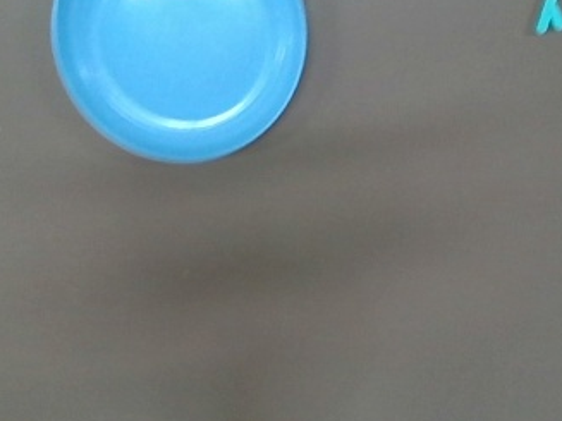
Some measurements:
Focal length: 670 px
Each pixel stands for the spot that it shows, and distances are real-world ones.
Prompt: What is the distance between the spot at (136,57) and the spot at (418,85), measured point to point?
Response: 23.3 centimeters

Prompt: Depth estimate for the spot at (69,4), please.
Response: 51.3 centimeters

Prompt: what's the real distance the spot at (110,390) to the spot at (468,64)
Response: 44.4 centimeters

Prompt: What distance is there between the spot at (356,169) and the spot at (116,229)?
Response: 21.8 centimeters

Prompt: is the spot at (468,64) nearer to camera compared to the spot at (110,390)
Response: Yes

